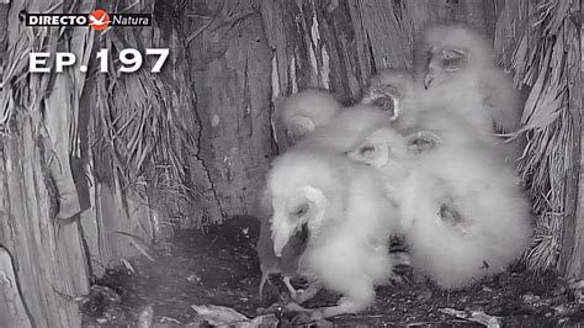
The spot at pixel <536, 225>: less than 3 m from camera?
(A) No
(B) Yes
-> B
Is the barn owl chick seen at <452, 201> more distant from the camera than 2.8 m?
(A) Yes
(B) No
-> B
What's the z-distance of the spot at pixel <401, 46> from the camera?
(A) 1.77 m
(B) 1.02 m
(C) 5.39 m
(D) 3.09 m
-> A
Estimate how far from the lens the spot at pixel <8, 135> is.
(A) 2.58 m
(B) 6.00 m
(C) 1.70 m
(D) 3.94 m
-> C
Along the viewing direction, how far away is the spot at pixel <43, 21>?
(A) 1.67 m
(B) 0.56 m
(C) 0.97 m
-> A
